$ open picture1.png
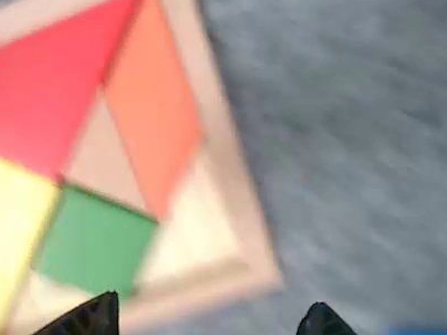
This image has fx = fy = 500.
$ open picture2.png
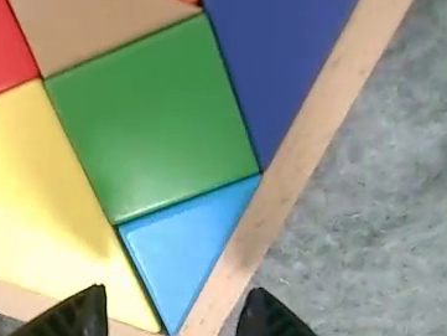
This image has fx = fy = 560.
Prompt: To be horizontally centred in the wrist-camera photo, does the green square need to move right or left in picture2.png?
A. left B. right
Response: B

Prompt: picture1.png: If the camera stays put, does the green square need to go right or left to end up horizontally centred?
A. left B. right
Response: B

